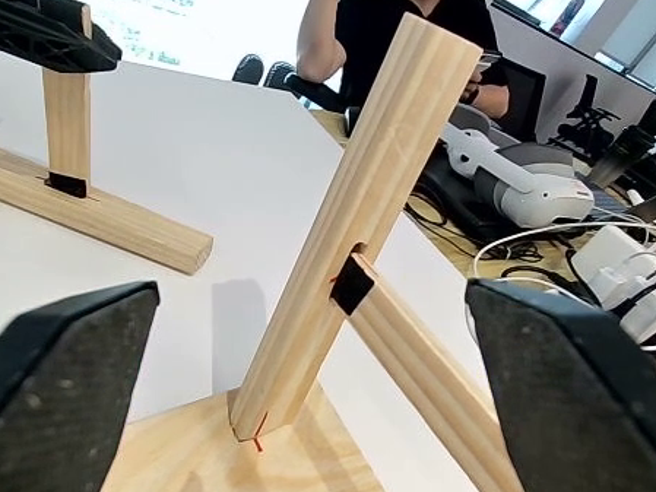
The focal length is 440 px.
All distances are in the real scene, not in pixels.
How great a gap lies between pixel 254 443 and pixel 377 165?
0.520 ft

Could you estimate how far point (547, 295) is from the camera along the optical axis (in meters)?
0.08

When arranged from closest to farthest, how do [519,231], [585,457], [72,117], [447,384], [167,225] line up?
1. [585,457]
2. [447,384]
3. [72,117]
4. [167,225]
5. [519,231]

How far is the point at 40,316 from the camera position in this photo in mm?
67

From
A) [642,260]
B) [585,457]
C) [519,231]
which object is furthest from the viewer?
[519,231]

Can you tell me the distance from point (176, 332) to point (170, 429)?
0.281 ft

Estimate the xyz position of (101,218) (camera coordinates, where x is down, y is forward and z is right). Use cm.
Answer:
(-2.0, 32.3, -16.7)

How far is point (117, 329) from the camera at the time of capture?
0.08 metres

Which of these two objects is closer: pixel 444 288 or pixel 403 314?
pixel 403 314

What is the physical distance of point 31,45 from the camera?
0.24 meters

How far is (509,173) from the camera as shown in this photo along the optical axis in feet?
2.06

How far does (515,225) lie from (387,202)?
524mm

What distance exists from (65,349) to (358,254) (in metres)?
0.15

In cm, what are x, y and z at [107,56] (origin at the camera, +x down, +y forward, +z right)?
(-10.9, 25.5, -12.7)

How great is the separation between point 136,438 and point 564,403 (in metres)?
0.20

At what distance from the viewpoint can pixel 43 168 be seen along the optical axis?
1.103 ft

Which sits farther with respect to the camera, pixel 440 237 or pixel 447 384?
pixel 440 237

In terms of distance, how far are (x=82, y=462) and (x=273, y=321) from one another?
15.3 centimetres

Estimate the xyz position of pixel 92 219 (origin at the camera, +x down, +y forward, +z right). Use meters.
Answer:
(-0.019, 0.321, -0.173)

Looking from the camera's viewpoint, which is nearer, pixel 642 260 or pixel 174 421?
pixel 174 421

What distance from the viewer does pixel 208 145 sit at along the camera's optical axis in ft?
1.63

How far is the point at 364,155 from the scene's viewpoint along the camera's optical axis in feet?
0.62

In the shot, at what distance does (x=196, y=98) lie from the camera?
57.7cm
